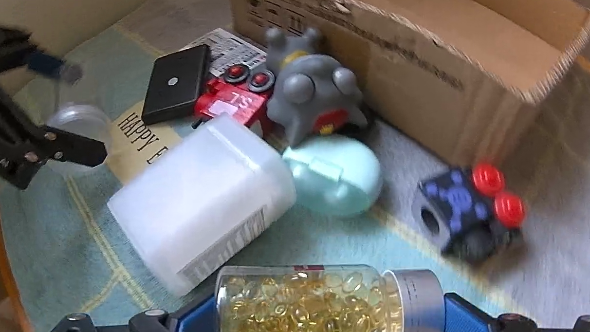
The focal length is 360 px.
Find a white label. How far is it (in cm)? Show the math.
Pixel: (213, 257)
Endpoints: (185, 279), (264, 217)
Apparent size = √((264 - 185)² + (279 - 217)²) = 100 px
True size ≈ 4.8 cm
Distance = focal length × true size / apparent size = 360 × 4.8 / 100 = 17.3 cm
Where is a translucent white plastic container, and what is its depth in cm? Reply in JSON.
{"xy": [218, 189], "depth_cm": 16.3}
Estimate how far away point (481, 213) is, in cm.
17.7
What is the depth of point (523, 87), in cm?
26.0
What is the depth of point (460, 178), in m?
0.188
